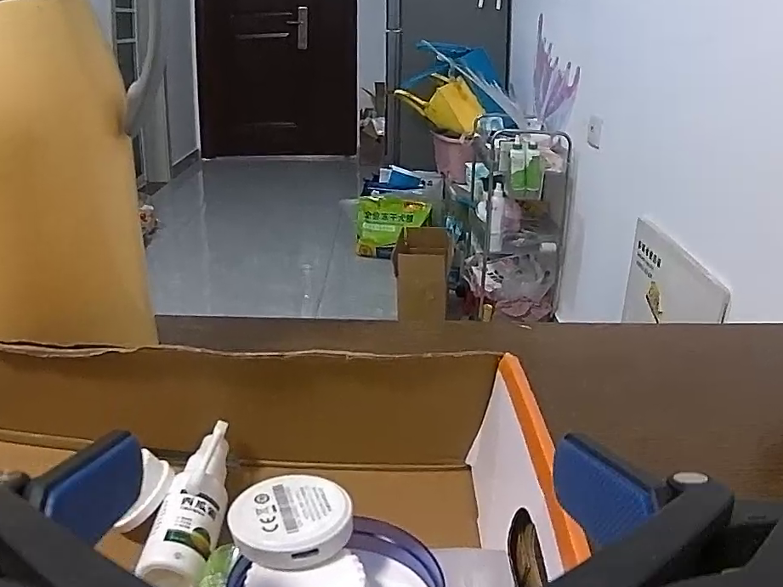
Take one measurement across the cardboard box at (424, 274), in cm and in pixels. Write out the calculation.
True span ≈ 16.9 cm
Edges: (395, 272), (447, 276)
Span in the image = √((447 − 395)² + (276 − 272)²) = 52 px
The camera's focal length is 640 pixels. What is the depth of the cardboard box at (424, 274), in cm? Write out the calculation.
Depth = focal length × true span / span in the image = 640 × 16.9 / 52 = 208.0 cm
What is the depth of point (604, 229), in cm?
156.1
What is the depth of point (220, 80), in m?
4.442
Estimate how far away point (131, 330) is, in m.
0.400
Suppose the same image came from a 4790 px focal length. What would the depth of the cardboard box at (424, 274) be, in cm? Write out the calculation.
Depth = focal length × true span / span in the image = 4790 × 16.9 / 52 = 1556.8 cm
